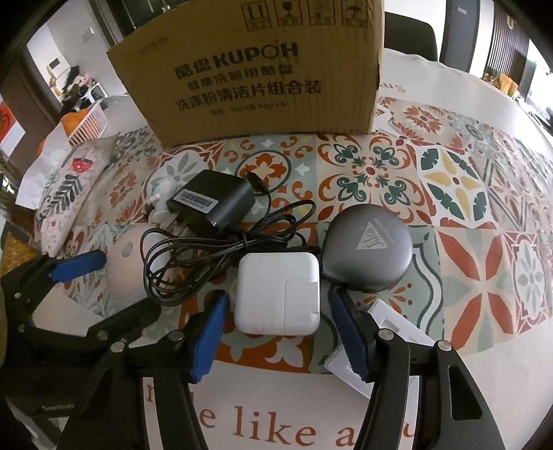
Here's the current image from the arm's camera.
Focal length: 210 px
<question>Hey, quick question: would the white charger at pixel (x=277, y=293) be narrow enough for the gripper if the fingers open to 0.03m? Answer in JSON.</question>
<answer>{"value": false}</answer>
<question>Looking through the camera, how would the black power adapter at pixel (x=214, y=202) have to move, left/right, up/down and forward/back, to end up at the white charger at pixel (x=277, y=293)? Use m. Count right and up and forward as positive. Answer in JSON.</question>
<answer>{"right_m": 0.040, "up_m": -0.050, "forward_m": -0.025}</answer>
